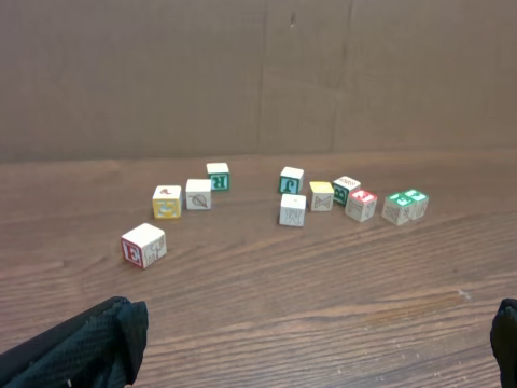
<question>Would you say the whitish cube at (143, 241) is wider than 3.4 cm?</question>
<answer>yes</answer>
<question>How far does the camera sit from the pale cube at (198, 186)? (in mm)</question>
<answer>The depth is 447 mm.</answer>
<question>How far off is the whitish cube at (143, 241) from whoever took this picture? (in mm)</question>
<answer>339 mm, roughly.</answer>
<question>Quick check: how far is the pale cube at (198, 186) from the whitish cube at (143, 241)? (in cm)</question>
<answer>I'd say 12.3 cm.</answer>
